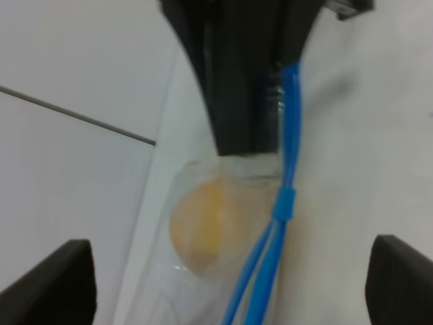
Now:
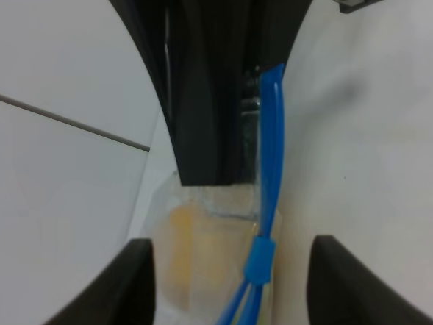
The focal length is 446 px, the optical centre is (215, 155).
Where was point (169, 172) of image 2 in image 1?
[176, 164]
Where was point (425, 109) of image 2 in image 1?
[407, 100]
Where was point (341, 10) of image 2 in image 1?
[338, 19]
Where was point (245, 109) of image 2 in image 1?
[269, 95]
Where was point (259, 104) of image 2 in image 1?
[280, 90]
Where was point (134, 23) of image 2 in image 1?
[181, 31]
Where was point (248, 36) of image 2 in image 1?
[272, 40]
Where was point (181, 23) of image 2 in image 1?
[219, 31]
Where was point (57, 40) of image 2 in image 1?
[69, 43]
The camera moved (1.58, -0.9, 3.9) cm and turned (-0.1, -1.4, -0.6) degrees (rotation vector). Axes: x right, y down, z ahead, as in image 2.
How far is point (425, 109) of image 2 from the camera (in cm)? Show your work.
In image 1: (407, 100)
Lens distortion: small
Corrected for the turn = (407, 100) rotated by (0.1, 1.4, 0.6) degrees = (421, 101)
Disparity in y = 101 − 109 = -8 px, too small to triangulate
Estimated depth ≈ 22.4 cm
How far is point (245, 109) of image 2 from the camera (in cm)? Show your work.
In image 1: (269, 95)
Lens distortion: small
Corrected for the turn = (269, 95) rotated by (0.1, 1.4, 0.6) degrees = (281, 95)
Disparity in x = 281 − 245 = 36 px
Pixels from centre = 281 − 215 = 66 px
Depth = (focal length × move right − pixels from centre × move ahead) / disparity = (446 × 1.58 − 66 × 3.9) / 36 = (704.68 − 257.4) / 36 = 447.28 / 36 = 12.4 cm
